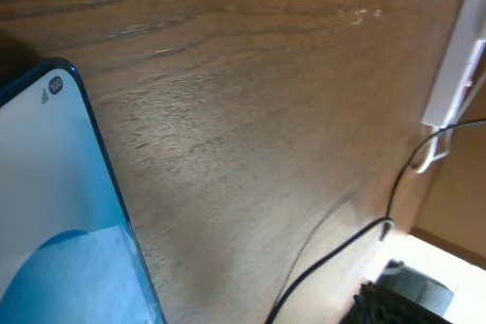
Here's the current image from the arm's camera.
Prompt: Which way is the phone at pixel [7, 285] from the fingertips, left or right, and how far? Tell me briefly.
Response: Estimate: 4.2 cm left.

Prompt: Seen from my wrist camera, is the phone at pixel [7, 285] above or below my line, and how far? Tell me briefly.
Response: 1.8 cm up.

